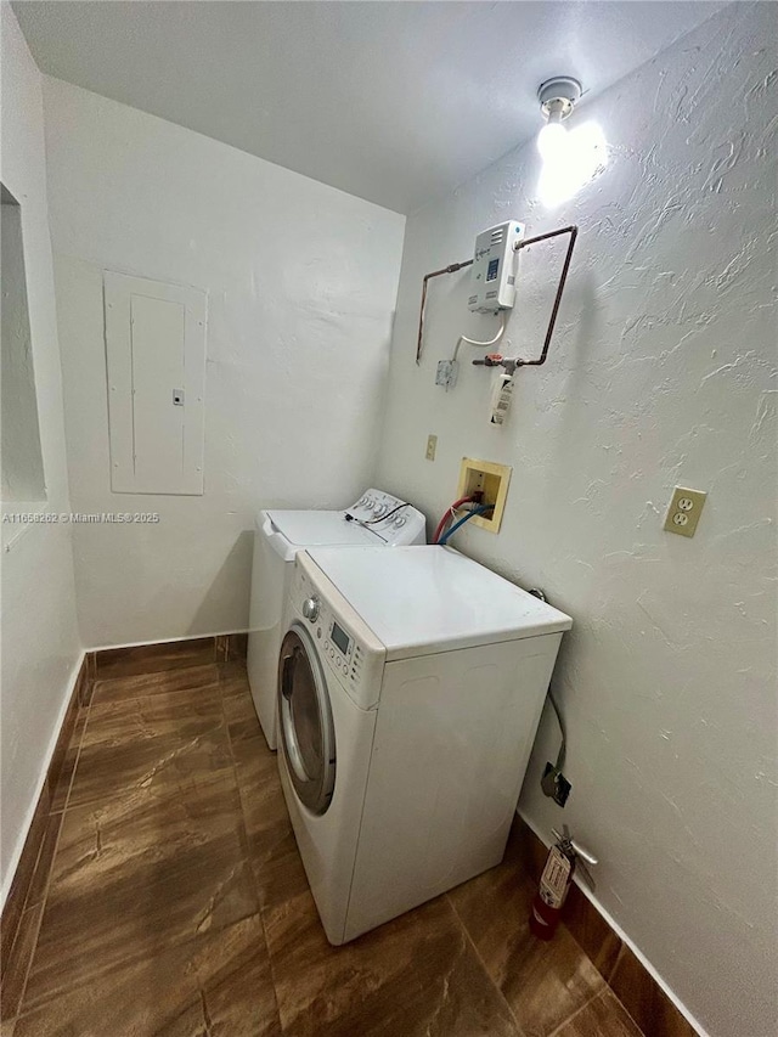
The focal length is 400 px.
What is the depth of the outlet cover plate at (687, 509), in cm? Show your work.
Edge pixels: (691, 489), (677, 535)
Real size: about 10.5 cm
Size in the image = sqrt((691 - 677)^2 + (535 - 489)^2) = 48 px
Depth = focal length * real size / size in the image = 400 * 10.5 / 48 = 87.5 cm
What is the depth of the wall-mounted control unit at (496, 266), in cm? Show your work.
Edge pixels: (507, 221), (494, 313)
Real size: about 30.1 cm
Size in the image = sqrt((507 - 494)^2 + (313 - 221)^2) = 93 px
Depth = focal length * real size / size in the image = 400 * 30.1 / 93 = 129.5 cm
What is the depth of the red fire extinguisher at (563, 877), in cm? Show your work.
Edge pixels: (574, 840), (543, 939)
Real size: about 27.8 cm
Size in the image = sqrt((574 - 543)^2 + (939 - 840)^2) = 104 px
Depth = focal length * real size / size in the image = 400 * 27.8 / 104 = 106.9 cm
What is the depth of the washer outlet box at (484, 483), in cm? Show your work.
Edge pixels: (488, 461), (475, 525)
Real size: about 23.5 cm
Size in the image = sqrt((488 - 475)^2 + (525 - 461)^2) = 65 px
Depth = focal length * real size / size in the image = 400 * 23.5 / 65 = 144.6 cm
